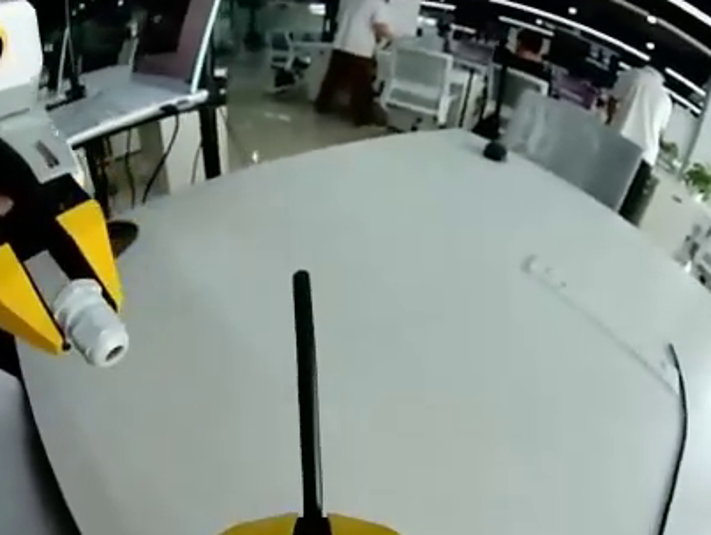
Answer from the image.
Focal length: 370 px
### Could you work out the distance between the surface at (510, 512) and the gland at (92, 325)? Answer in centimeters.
29.2

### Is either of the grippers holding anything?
Yes, the yellow gripper on the left is holding a white threaded plastic fitting that looks like a cable gland.

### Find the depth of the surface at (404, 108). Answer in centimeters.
260.2

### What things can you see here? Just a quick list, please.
Table, yellow and black grippers, white plastic fitting, cables, chairs, desks, people, plants

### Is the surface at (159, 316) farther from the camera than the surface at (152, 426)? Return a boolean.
True

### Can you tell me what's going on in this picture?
A robot's workspace with a pale table is shown in a busy office, with yellow and black gripper parts in the foreground and people and desks behind.

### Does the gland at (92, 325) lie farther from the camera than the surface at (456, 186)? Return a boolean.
False

